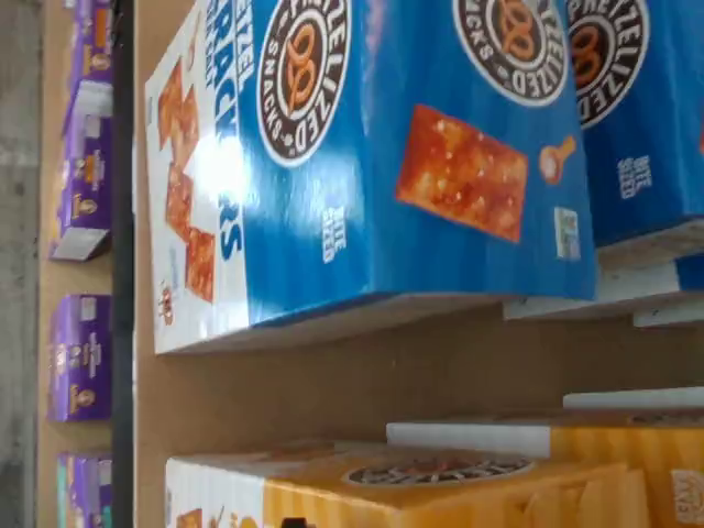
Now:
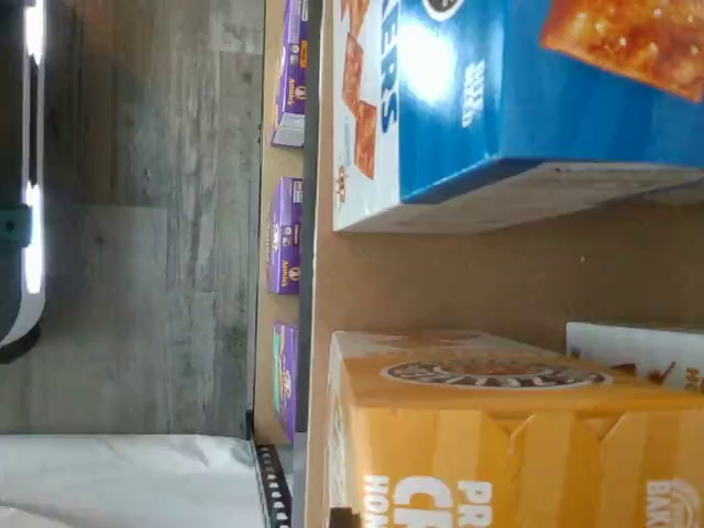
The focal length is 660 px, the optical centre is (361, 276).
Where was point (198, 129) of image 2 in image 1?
out of view
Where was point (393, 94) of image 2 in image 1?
[235, 225]
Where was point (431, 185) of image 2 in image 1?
[290, 311]
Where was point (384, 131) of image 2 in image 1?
[225, 258]
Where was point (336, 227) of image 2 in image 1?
[159, 349]
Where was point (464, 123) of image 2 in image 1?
[326, 259]
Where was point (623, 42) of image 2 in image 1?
[459, 196]
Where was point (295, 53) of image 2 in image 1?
[80, 167]
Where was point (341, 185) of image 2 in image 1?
[167, 307]
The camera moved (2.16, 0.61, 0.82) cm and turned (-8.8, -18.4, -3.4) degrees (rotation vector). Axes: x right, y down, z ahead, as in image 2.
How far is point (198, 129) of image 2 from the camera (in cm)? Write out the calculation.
Same point in image 1: out of view, so can't triangulate
Depth ≈ 103.2 cm
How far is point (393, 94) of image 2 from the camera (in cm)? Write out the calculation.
Same point in image 1: (235, 225)
Lens distortion: small
Without the rotation = (235, 225) rotated by (8.8, 18.4, 3.4) degrees = (455, 120)
Disparity in x = 455 - 393 = 62 px
Pixels from centre = 455 - 361 = 94 px
Depth = (focal length · move right - pixels from centre · move ahead) / disparity = (660 · 2.16 - 94 · 0.82) / 62 = (1425.6 - 77.08) / 62 = 1348.52 / 62 = 21.8 cm
